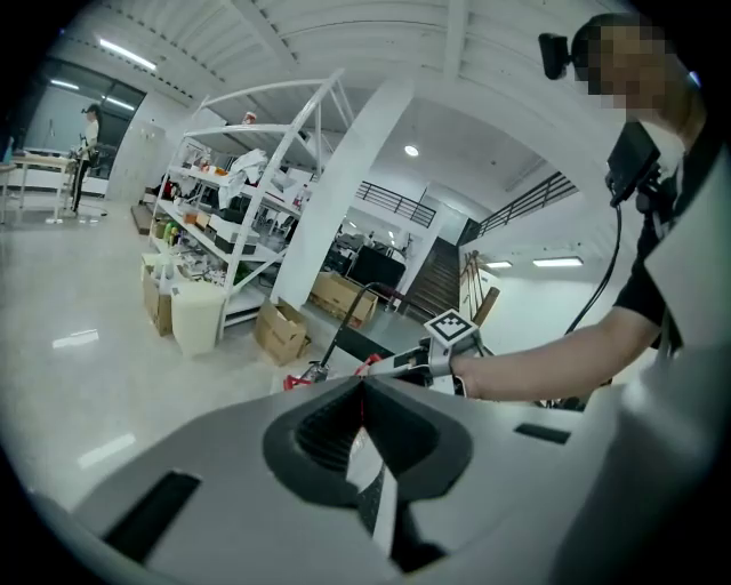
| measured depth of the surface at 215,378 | 0.76 meters |
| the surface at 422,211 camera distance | 6.69 meters |
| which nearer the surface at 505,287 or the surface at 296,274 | the surface at 296,274 |
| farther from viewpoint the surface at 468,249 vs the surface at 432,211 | the surface at 432,211 |
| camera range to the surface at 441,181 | 5.93 meters |
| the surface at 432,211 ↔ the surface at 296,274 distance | 6.94 meters |
